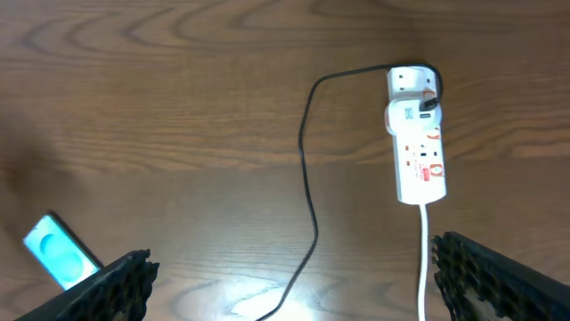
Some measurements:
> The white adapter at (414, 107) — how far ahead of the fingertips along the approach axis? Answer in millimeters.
Approx. 315 millimeters.
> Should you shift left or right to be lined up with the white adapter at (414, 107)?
That's right.
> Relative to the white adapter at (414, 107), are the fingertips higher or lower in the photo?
The fingertips are lower in the photo.
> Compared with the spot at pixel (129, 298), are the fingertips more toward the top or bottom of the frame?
The fingertips are nearer the top of the frame than the spot at pixel (129, 298).
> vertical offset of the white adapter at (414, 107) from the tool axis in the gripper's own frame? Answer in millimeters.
Shift 28 millimeters down.
